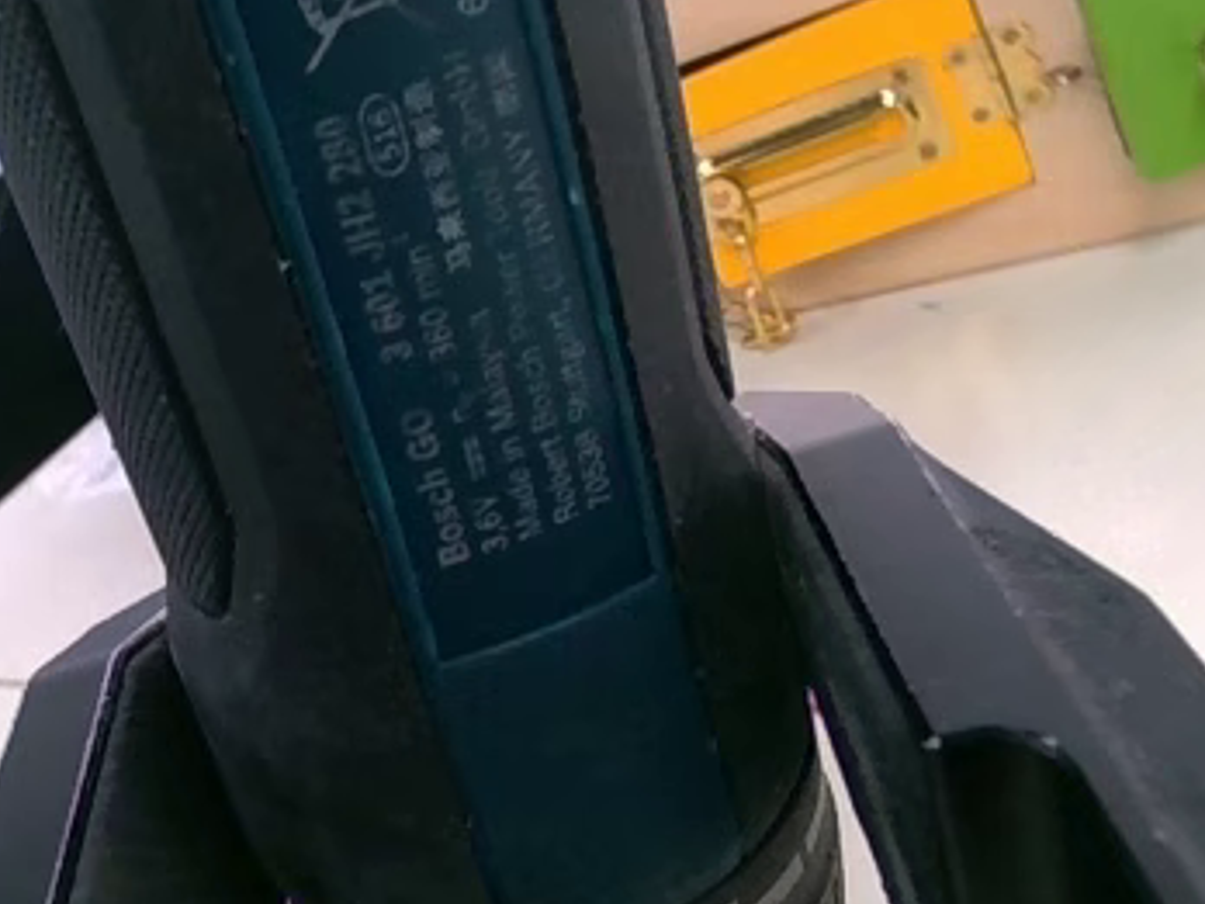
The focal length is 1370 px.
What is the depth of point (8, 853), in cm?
6.6
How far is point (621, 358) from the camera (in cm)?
6.5
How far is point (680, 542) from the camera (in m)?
0.070
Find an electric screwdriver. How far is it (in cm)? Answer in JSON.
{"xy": [382, 289], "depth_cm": 6.0}
